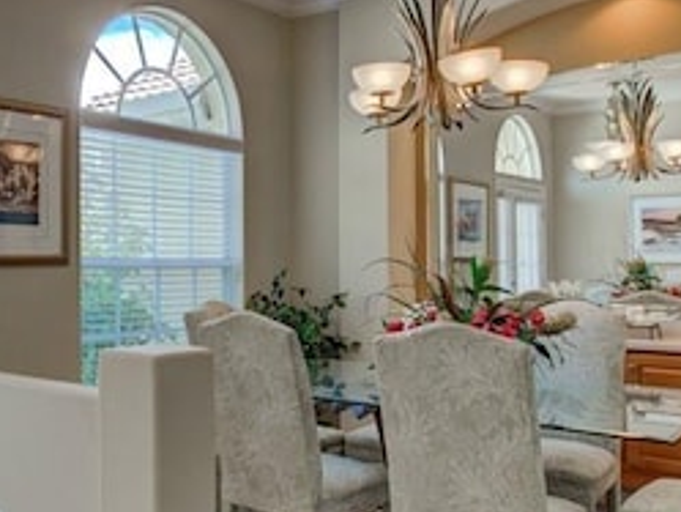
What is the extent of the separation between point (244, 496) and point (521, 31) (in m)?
3.32

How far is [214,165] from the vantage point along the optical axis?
16.0 ft

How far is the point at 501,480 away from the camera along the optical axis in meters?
2.46

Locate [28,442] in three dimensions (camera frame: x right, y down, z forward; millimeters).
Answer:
(-985, 591, 2367)

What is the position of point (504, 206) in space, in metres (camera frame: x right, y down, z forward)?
(0.99, -0.31, 5.53)

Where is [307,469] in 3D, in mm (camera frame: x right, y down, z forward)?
(-134, 755, 2845)

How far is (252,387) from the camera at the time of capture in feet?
9.43

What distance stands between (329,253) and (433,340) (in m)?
2.75

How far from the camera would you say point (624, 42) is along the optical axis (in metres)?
4.85

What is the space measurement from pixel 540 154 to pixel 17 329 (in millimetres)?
3480

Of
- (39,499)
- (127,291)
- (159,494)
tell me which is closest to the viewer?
(159,494)

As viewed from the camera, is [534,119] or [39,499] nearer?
[39,499]

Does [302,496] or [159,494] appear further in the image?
[302,496]

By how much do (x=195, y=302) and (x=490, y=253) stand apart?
1.98 meters

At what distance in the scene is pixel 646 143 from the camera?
502cm

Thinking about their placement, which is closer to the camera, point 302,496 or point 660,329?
point 302,496

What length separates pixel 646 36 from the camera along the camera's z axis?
4785 millimetres

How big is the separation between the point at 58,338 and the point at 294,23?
110 inches

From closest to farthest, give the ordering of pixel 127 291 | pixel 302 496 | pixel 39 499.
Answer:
pixel 39 499 < pixel 302 496 < pixel 127 291

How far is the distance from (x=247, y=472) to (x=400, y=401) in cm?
76

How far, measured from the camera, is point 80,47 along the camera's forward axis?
387 cm

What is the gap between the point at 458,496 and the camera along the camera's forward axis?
2.51 metres

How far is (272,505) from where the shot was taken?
2.92 m
